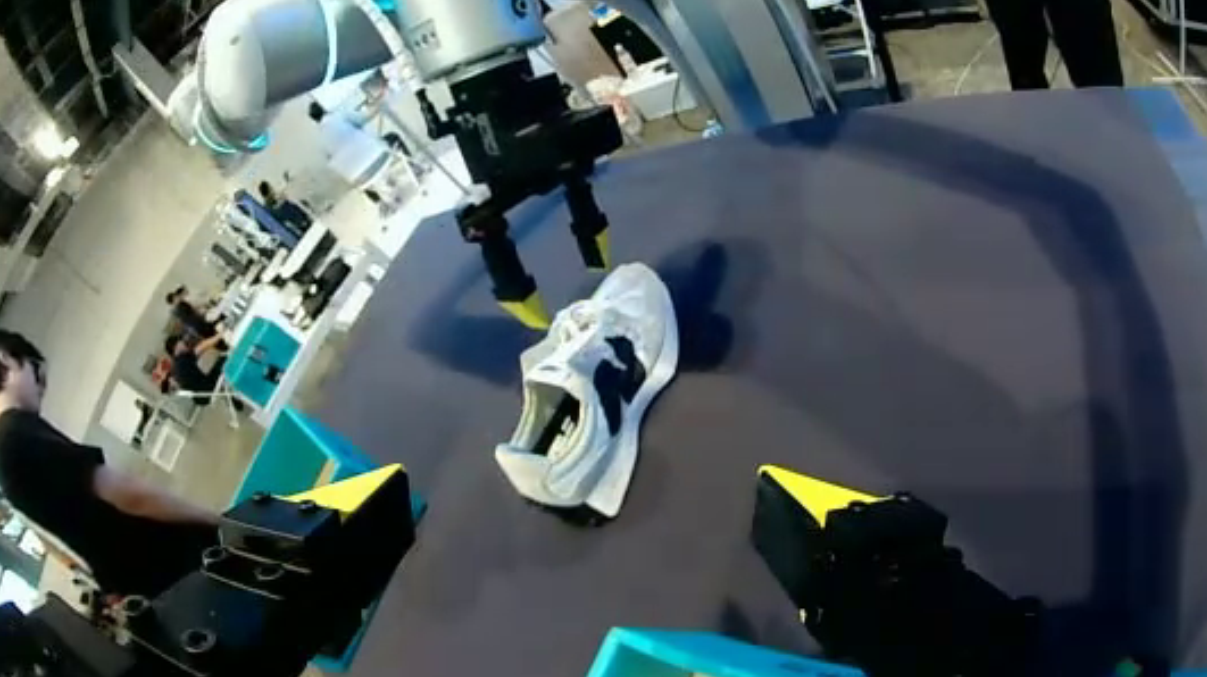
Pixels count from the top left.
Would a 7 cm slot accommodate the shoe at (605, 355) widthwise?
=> nope
